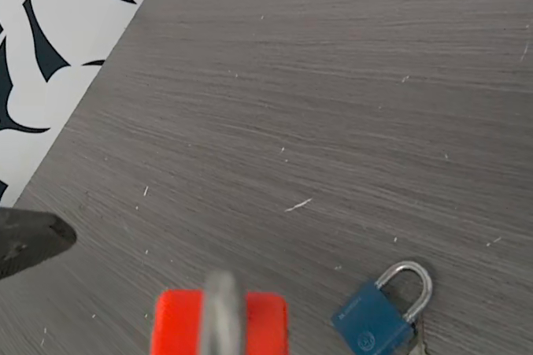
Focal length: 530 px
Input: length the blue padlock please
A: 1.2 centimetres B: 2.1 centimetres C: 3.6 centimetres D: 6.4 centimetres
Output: D
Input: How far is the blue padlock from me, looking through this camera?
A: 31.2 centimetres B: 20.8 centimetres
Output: A
